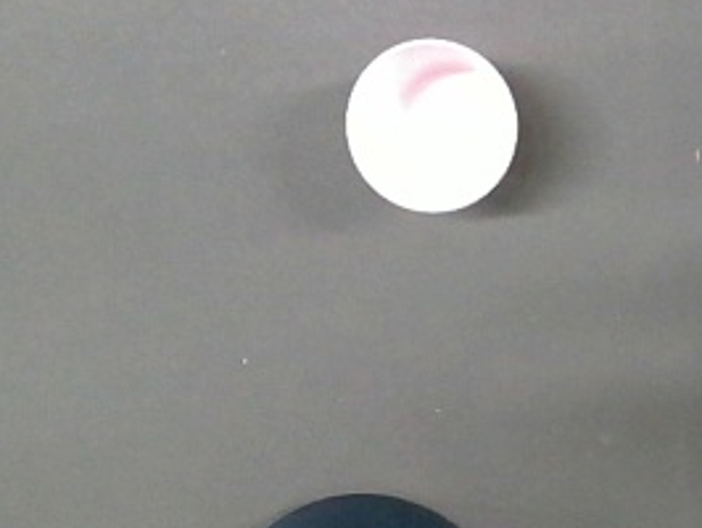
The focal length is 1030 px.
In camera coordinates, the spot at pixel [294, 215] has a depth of 55.8 cm.
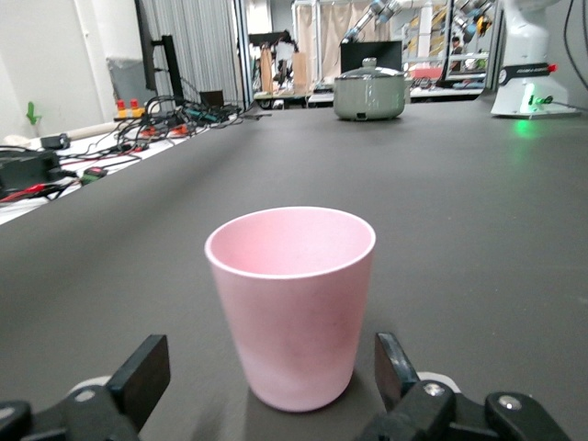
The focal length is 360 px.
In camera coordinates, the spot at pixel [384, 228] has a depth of 36.5 cm.
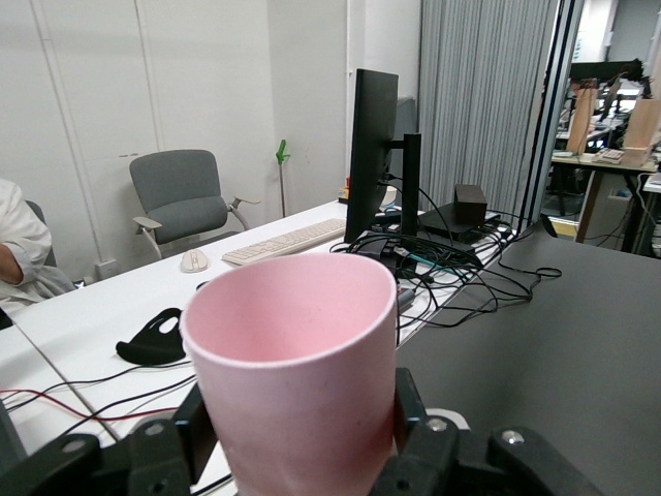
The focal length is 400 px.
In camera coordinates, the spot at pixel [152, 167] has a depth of 190.5 cm.
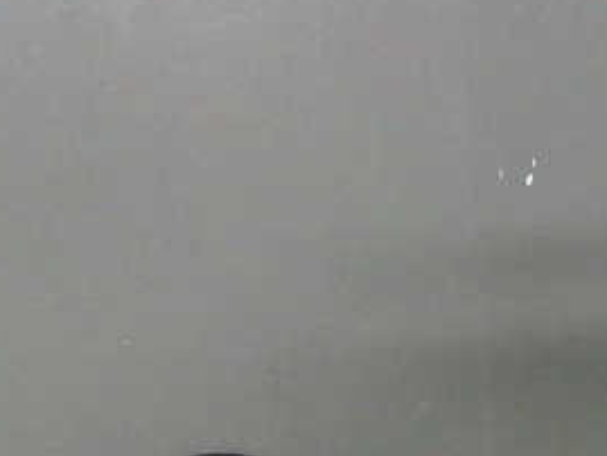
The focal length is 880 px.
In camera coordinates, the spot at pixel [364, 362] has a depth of 58.0 cm.
